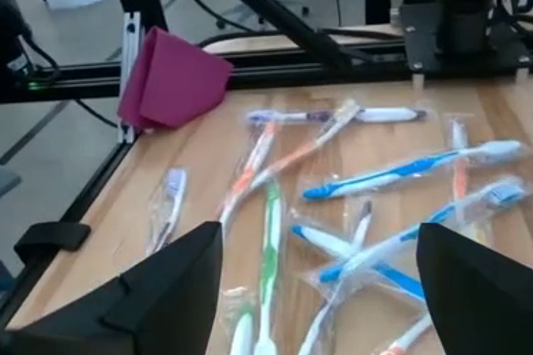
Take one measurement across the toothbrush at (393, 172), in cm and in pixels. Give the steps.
Physical size ≈ 18.7 cm
Opposite edges: (303, 191), (522, 147)
Apparent size = √((522 - 303)² + (191 - 147)²) = 223 px
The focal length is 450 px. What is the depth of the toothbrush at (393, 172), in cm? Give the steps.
Distance from the camera = focal length · physical size / apparent size = 450 · 18.7 / 223 = 37.7 cm
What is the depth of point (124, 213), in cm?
39.3
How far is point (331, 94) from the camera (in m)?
0.513
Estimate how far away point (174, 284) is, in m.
0.073
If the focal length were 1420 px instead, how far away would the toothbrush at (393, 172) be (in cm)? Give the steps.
Distance from the camera = focal length · physical size / apparent size = 1420 · 18.7 / 223 = 119.1 cm
